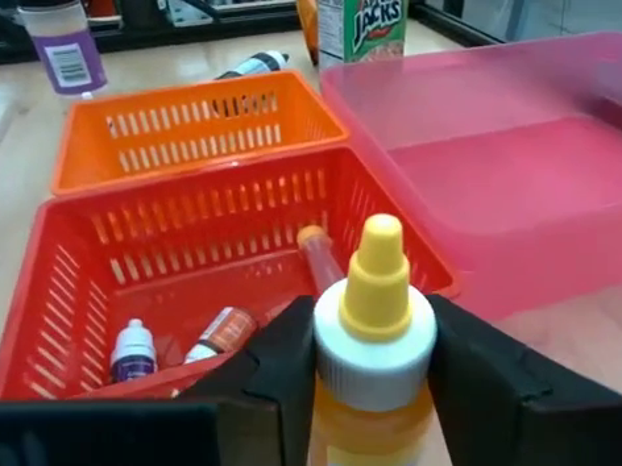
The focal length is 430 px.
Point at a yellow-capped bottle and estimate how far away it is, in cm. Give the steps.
Pixel: (373, 313)
Opposite edges: (317, 343), (433, 346)
Span in the image = sqrt((433 - 317)**2 + (346 - 343)**2) = 116 px
True span ~ 2.4 cm
Distance from the camera = focal length * true span / span in the image = 430 * 2.4 / 116 = 8.9 cm
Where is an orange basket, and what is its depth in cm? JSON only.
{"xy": [145, 133], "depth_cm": 29.4}
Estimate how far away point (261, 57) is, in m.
0.40
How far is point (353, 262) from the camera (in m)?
0.09
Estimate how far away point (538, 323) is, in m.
0.21
